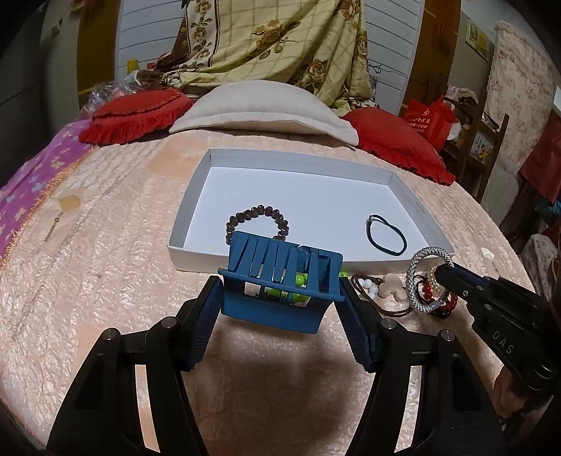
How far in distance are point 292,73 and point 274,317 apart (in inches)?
40.10

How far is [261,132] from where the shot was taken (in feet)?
1.55

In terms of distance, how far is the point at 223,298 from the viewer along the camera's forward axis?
112 mm

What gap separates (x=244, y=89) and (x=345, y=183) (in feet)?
1.10

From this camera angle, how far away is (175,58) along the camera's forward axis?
68.5cm

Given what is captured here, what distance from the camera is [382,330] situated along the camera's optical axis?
0.07 metres

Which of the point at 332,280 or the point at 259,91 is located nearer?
the point at 332,280

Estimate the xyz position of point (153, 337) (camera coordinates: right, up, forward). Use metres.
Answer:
(-0.046, -0.039, 0.063)

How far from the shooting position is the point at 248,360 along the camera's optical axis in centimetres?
13.9

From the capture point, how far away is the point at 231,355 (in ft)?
0.46

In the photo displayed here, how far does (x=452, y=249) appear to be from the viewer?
0.22 metres

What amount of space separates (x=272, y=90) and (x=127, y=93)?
27.66 inches

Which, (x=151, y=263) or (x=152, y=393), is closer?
(x=152, y=393)

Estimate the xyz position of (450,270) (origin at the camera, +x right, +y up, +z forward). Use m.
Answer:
(0.146, -0.034, 0.138)

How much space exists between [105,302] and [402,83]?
1.58 meters

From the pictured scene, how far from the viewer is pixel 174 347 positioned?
0.06m

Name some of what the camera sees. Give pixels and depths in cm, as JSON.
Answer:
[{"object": "beige pillow", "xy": [263, 109], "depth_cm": 41.8}, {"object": "white tray", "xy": [196, 258], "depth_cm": 17.4}, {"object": "pink quilted bedspread", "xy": [105, 281], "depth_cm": 15.8}]

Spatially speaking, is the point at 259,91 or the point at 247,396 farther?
the point at 259,91
